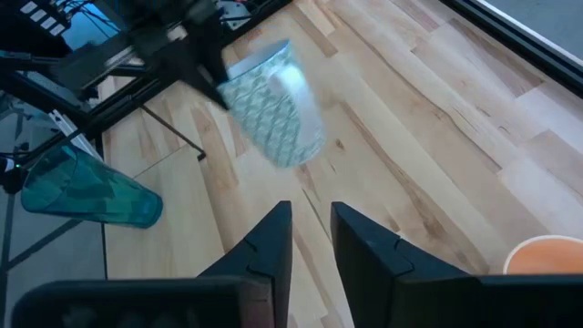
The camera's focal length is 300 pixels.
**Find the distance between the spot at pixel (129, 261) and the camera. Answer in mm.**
It's roughly 457mm from the lens.

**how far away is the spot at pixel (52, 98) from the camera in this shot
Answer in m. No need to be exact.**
Depth: 0.60m.

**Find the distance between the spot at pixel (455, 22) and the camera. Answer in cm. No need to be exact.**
Depth: 47cm.

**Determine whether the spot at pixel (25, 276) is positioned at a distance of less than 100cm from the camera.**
no

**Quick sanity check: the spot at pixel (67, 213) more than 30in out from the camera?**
no

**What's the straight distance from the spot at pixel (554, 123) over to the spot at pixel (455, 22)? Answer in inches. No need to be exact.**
That's roughly 9in.

